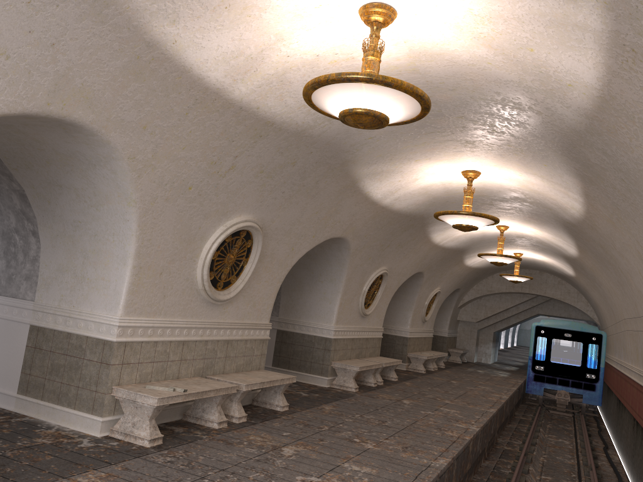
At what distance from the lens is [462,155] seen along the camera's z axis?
26.1 ft

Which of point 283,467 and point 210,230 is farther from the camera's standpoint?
point 210,230

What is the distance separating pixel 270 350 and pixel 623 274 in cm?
685

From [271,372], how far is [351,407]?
167 centimetres

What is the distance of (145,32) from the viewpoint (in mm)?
4233

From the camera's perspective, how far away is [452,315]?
73.4ft

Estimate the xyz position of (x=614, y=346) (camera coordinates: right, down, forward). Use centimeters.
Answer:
(832, 299, 1581)

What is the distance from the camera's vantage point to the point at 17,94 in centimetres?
404

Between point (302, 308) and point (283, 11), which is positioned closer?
point (283, 11)

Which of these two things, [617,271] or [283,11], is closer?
[283,11]

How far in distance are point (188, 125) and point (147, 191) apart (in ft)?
2.65

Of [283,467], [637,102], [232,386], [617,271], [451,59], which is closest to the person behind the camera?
[637,102]

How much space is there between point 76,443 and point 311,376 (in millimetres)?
6352

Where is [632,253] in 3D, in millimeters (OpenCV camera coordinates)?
(4237, 167, 7583)

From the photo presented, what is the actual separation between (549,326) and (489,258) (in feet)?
20.0

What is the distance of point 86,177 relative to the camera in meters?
5.57

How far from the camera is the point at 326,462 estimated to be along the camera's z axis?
589 centimetres

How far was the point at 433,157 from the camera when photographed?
8122mm

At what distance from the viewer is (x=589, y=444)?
13147 millimetres

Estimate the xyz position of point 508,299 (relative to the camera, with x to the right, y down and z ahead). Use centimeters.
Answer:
(764, 240, 2279)

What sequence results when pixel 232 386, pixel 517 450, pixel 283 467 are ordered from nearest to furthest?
1. pixel 283 467
2. pixel 232 386
3. pixel 517 450

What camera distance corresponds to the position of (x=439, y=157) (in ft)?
26.7

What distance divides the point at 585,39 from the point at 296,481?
171 inches
